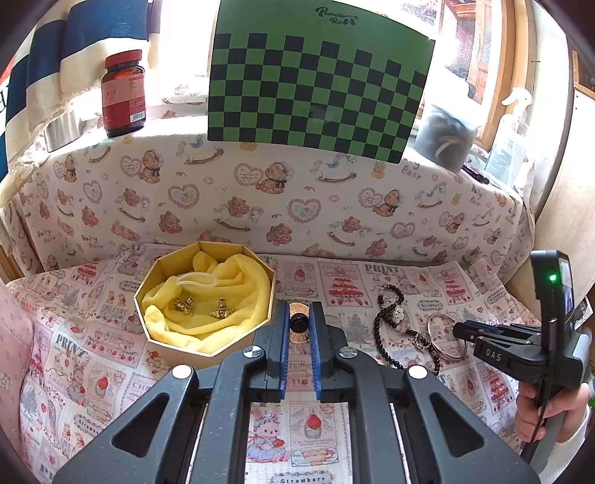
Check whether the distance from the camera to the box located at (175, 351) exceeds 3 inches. yes
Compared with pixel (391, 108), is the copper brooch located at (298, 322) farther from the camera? no
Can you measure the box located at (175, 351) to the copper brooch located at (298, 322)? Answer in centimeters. 9.2 centimeters
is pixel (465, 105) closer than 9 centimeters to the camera no
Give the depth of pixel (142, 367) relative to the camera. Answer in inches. 5.7 inches
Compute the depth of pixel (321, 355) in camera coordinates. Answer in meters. 0.077 meters
